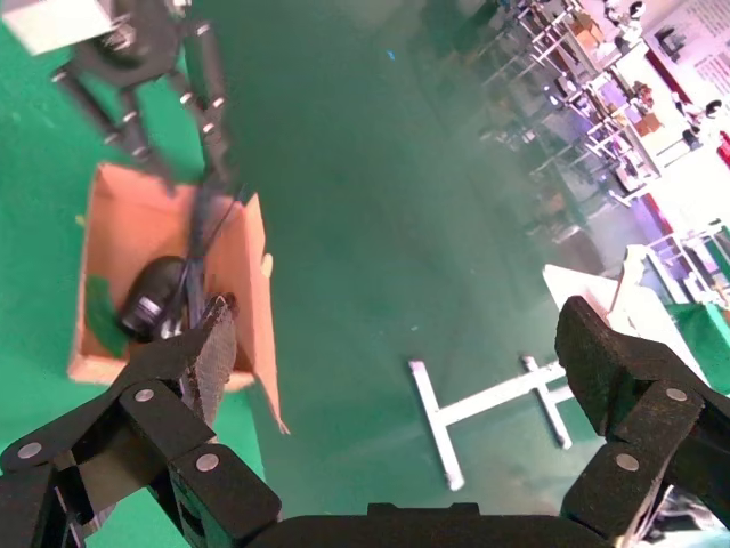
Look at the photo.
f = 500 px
Where in the image do you see any box, and how far from the camera (in m)?
Answer:
(119, 217), 0.6m
In three-dimensional space, how far apart are point (635, 113) and point (277, 257) in m? A rough figure will do.
Answer:
approximately 5.7m
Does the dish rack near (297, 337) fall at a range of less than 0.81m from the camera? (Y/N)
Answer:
I can't find the dish rack in this picture.
Does point (309, 136) or point (485, 299) sit farther from the camera?
Answer:
point (485, 299)
